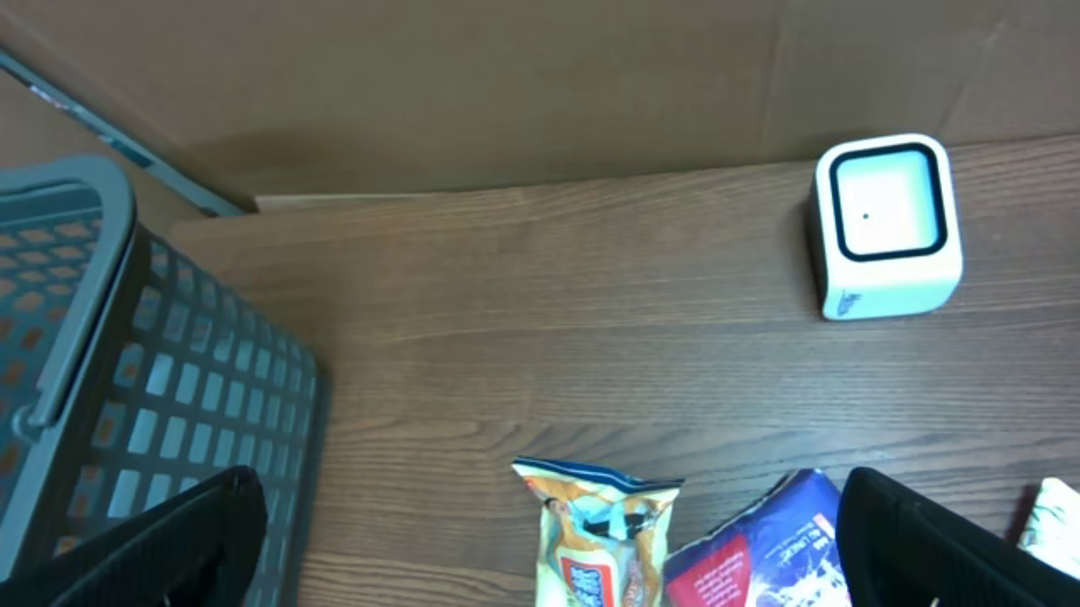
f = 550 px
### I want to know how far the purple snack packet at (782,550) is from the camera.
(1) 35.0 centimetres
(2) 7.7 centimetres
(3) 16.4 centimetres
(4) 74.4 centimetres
(1) 35.0 centimetres

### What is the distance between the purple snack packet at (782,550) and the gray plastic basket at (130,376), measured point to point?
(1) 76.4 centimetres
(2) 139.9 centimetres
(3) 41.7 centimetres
(3) 41.7 centimetres

